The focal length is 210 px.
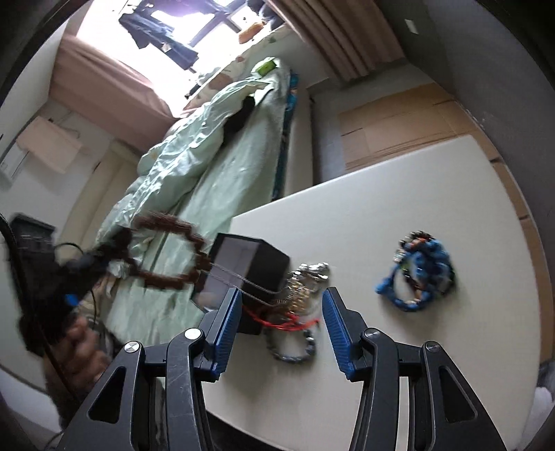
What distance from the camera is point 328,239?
26.2 cm

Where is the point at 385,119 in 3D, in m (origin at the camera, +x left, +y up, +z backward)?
(-0.535, 0.608, -0.867)

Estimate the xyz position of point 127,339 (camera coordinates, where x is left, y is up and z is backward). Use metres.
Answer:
(0.588, -0.388, -0.600)

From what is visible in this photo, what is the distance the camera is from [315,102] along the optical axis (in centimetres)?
136.4

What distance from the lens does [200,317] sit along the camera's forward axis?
35.1 cm

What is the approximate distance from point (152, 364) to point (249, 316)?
0.631 feet

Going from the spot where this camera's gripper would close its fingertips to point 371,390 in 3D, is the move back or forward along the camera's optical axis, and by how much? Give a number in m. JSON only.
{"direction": "back", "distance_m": 0.080}

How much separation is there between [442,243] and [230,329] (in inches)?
7.93

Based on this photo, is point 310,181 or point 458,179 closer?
point 458,179

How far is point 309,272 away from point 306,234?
2.30 inches

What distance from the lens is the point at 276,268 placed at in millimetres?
273

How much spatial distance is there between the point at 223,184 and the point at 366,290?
1.527 ft

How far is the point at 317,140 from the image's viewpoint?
3.738 ft

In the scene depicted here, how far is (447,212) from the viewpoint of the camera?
0.172m

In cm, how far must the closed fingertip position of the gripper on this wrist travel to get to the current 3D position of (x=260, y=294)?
13.4

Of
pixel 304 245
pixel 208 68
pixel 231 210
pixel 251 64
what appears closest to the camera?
pixel 304 245

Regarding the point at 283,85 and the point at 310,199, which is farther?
the point at 283,85

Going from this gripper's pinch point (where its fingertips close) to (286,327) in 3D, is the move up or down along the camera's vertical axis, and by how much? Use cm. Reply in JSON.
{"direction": "down", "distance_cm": 6.9}

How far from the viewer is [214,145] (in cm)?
67.8

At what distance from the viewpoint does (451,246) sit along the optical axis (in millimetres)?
159

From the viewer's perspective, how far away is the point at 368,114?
963mm

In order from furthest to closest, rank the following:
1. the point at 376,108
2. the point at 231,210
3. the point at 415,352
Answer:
the point at 376,108 > the point at 231,210 > the point at 415,352

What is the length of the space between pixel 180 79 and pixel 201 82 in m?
0.670

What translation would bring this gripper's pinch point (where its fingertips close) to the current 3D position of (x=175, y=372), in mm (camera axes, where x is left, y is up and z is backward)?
(36, -7, 75)

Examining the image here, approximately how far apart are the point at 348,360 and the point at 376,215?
198mm

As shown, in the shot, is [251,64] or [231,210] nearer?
[231,210]

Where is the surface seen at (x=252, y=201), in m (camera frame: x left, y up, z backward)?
(0.067, 0.089, -0.502)
